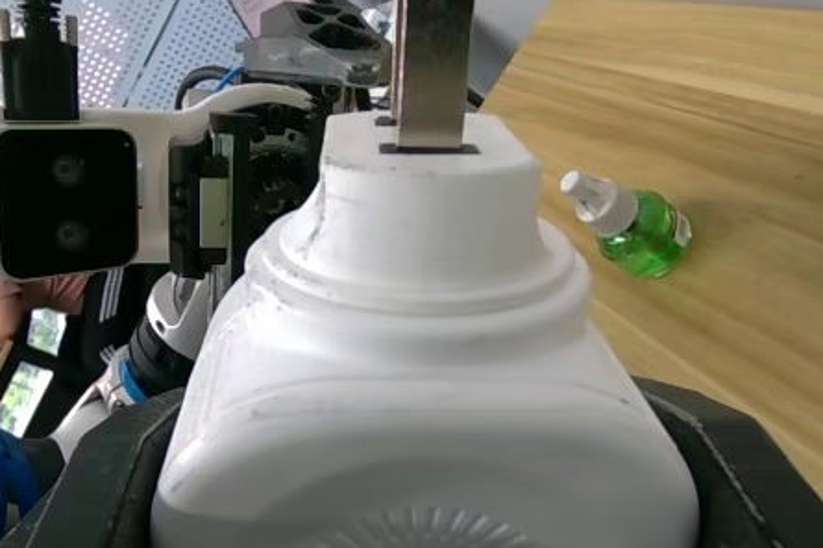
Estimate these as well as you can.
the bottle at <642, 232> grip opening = 1.5 in.
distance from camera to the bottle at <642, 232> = 15.7 in.
